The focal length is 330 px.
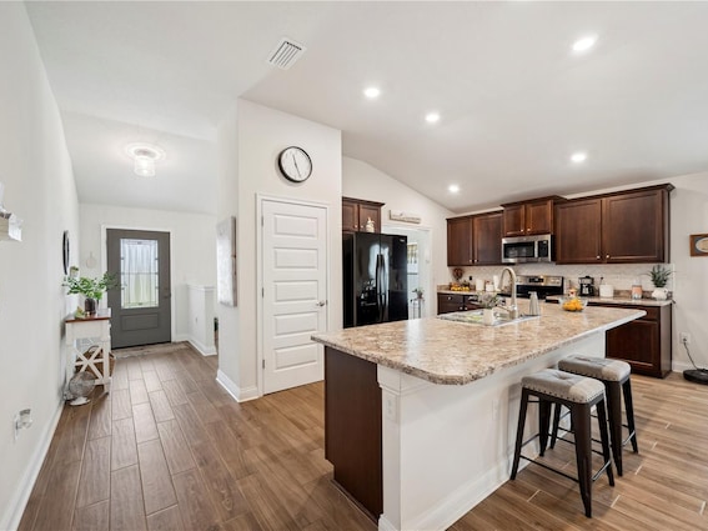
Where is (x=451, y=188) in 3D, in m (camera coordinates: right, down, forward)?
(1.64, -1.29, 5.52)

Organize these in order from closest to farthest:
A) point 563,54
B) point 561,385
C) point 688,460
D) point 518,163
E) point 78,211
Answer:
point 561,385
point 688,460
point 563,54
point 518,163
point 78,211

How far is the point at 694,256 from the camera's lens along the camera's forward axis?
3865mm

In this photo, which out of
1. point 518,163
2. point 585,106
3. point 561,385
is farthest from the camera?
point 518,163

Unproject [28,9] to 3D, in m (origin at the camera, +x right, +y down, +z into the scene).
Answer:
(-2.10, -1.66, 2.26)

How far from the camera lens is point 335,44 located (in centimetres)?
258

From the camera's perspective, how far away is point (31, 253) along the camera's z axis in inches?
93.3

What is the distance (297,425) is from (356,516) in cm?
116

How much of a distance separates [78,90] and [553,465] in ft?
16.6

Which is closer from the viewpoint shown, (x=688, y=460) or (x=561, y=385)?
(x=561, y=385)

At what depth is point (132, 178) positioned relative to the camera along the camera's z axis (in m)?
5.17

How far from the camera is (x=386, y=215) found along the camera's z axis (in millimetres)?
5513

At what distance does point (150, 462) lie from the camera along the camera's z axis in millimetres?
2297

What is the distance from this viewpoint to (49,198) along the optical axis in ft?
9.75

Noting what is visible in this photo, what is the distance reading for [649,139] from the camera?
137 inches

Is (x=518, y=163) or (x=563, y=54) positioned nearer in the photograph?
(x=563, y=54)

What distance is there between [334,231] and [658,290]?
4.11 metres

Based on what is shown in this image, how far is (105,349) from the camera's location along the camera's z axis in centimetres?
375

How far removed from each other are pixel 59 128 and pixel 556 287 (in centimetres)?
664

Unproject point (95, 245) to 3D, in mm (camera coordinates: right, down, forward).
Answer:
(-4268, -332, 5735)

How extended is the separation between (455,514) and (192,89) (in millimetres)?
3873

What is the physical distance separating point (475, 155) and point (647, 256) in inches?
96.8

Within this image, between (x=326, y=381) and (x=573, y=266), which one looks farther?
(x=573, y=266)
